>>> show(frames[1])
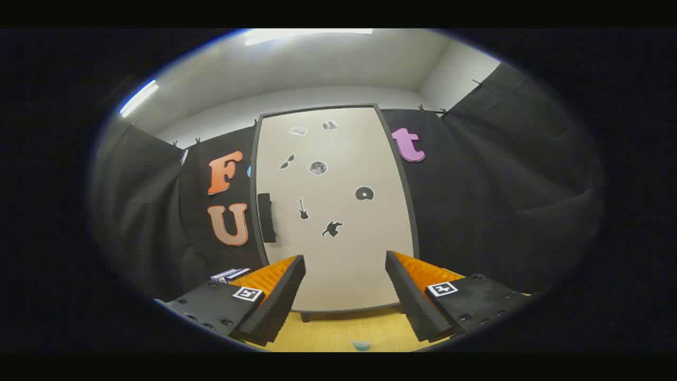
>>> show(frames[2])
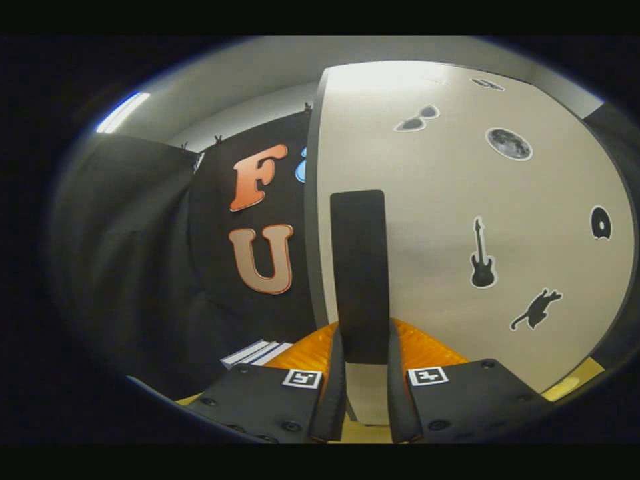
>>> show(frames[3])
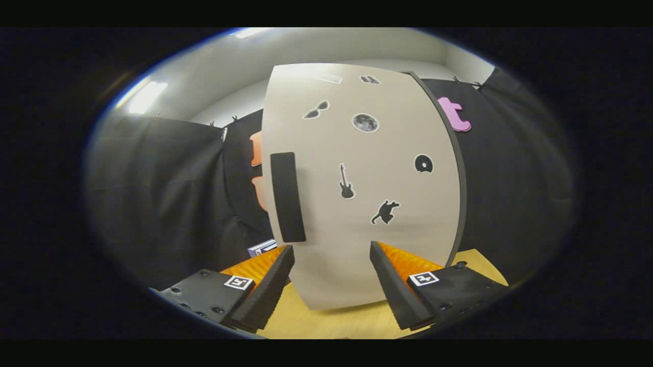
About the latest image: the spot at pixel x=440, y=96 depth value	0.614 m
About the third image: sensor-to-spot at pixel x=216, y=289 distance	0.061 m
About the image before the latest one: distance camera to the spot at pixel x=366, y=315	0.106 m
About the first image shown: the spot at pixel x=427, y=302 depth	0.065 m
